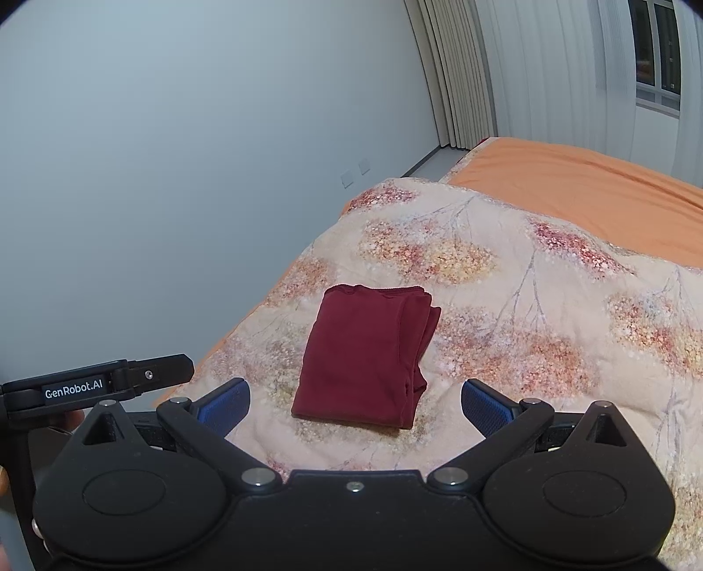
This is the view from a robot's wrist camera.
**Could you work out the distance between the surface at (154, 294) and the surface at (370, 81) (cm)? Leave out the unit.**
175.8

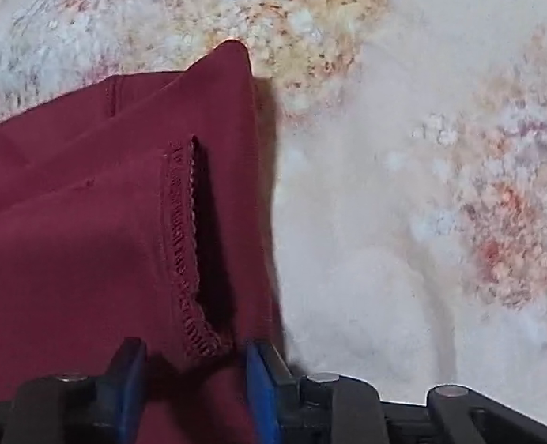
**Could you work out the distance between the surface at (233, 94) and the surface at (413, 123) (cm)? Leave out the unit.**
6.5

